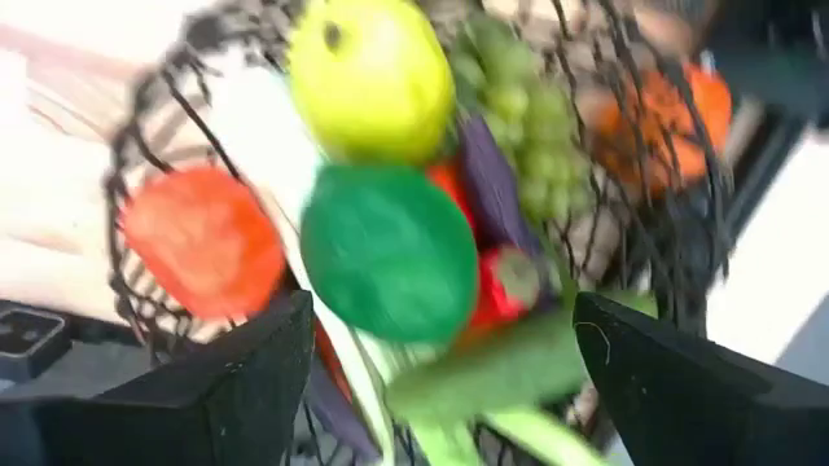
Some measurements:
Looking from the camera, should the label 'the yellow-green lemon near (369, 75) is on the left of the red chili near (499, 291)' be rejected? no
If a strip of tape covers one side edge of the picture far enough to hide the red chili near (499, 291) but not the yellow-green lemon near (369, 75), which edge is it on: right or left? right
